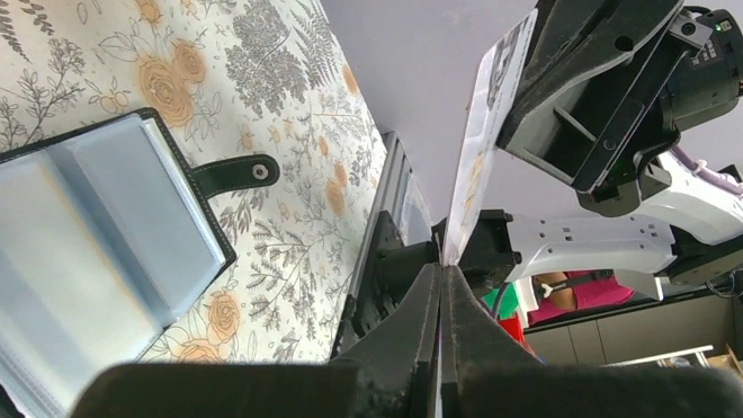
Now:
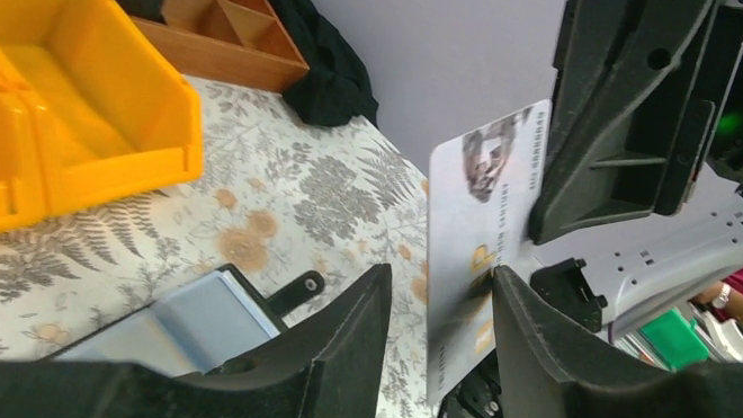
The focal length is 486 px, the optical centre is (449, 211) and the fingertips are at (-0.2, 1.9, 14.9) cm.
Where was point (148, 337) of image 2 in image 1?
[41, 194]
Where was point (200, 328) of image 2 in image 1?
[117, 196]
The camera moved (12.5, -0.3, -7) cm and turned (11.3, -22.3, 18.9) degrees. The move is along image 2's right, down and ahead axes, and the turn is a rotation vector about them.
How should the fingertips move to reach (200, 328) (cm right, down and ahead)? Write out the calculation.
In image 1: (117, 196)
Lens distortion: small
Without the rotation = (117, 196) rotated by (-11.3, 22.3, -18.9) degrees = (363, 354)
Parallax in x = 363 - 200 = 163 px
Pixels from centre = 363 - 449 = -86 px
Depth = (focal length × move right - pixels from centre × move ahead) / parallax = (486 × 12.5 - (-86) × (-7)) / 163 = (6075 - 602) / 163 = 5473 / 163 = 33.6 cm
Right of the camera ≈ -17.4 cm
Down from the camera ≈ 8.2 cm
From the fingertips = (right, down, depth) - fingertips = (-17.4, 8.2, 33.6) - (-0.2, 1.9, 14.9) = (-17.2, 6.3, 18.7) cm
If I closed now, would that point be between the fingertips? no
